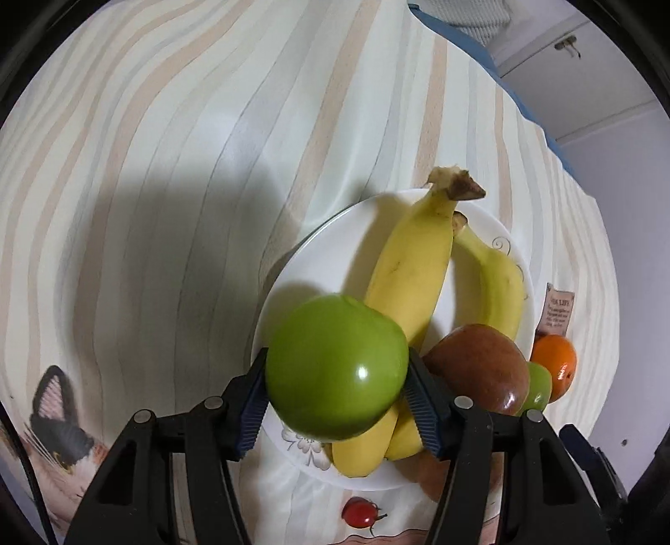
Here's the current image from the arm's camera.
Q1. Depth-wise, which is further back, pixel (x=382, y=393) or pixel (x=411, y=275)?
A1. Pixel (x=411, y=275).

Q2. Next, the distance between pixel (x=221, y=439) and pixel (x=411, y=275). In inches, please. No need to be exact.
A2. ~4 inches.

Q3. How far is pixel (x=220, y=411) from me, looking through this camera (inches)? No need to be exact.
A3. ~3 inches.

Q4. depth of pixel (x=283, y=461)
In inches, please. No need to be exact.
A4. ~5 inches.

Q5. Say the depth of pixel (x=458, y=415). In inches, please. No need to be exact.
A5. ~3 inches.

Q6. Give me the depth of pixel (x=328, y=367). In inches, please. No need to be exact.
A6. ~3 inches.

